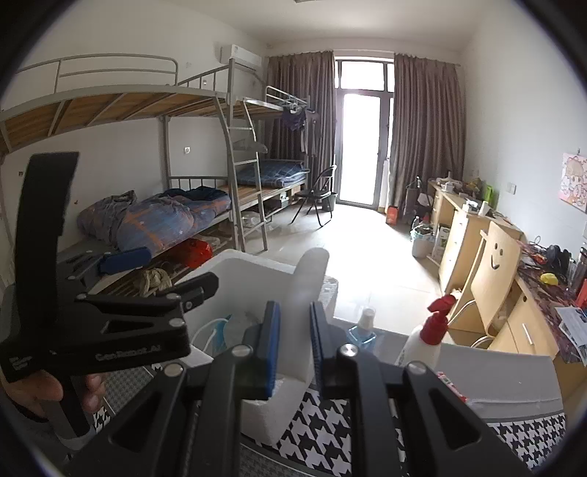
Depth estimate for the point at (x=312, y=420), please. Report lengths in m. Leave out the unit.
0.23
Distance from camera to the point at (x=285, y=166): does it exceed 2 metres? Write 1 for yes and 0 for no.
1
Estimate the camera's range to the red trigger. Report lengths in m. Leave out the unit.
0.18
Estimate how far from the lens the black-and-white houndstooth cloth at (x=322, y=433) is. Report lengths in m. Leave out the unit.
0.22
